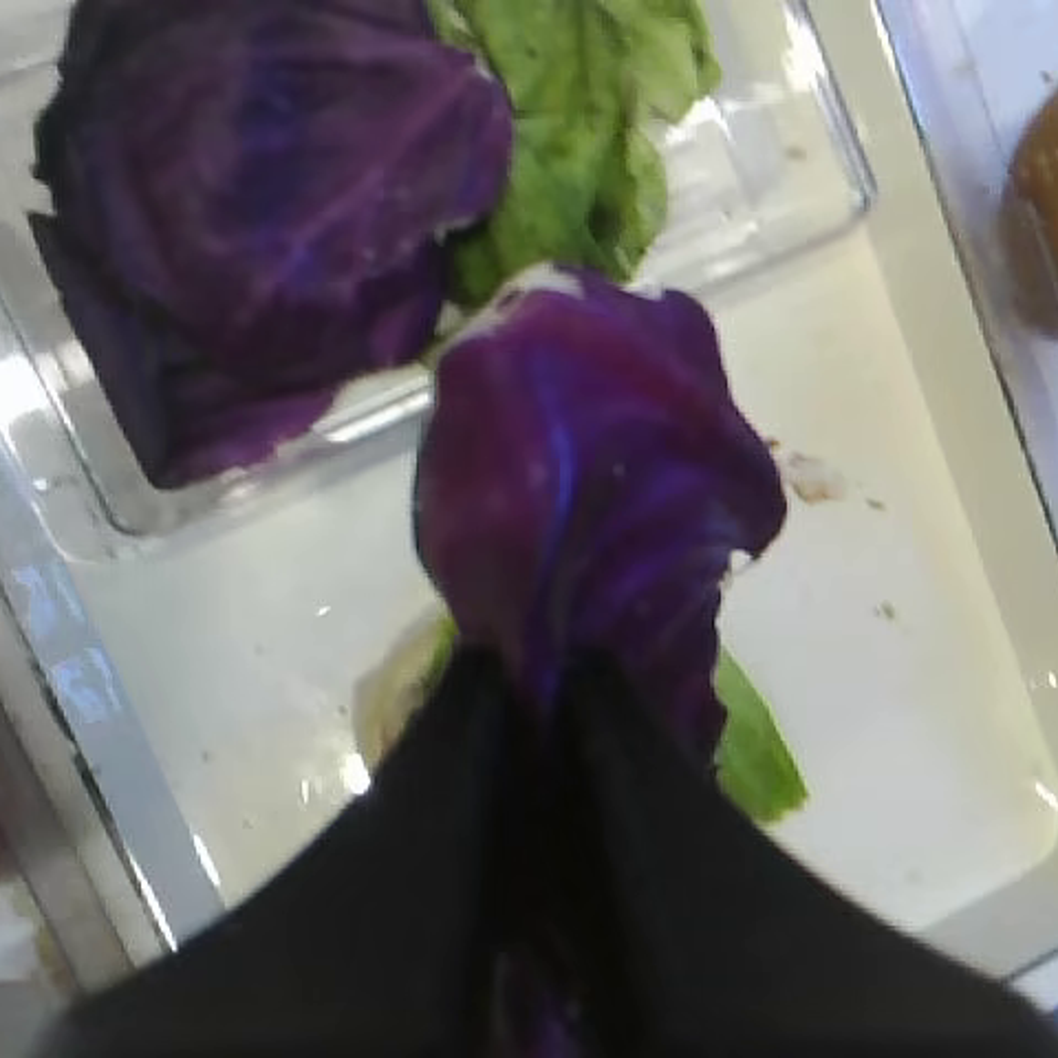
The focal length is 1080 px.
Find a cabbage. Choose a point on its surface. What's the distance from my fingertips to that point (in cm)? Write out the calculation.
Where the fingertips would meet: pixel (536, 728), depth ≈ 12.1 cm
Cabbage: pixel (256, 166), depth ≈ 22.7 cm
Ahead = object depth - fingertip depth = 22.7 - 12.1 = 10.6 cm
Right of the fingertips ≈ -5.8 cm
Down from the fingertips ≈ -9.3 cm
Total distance = √(ahead² + right² + down²) = √(10.6² + (-5.8)² + (-9.3)²) = 15.2 cm
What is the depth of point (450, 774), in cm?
8.8
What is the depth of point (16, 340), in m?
0.264
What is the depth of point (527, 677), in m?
0.108
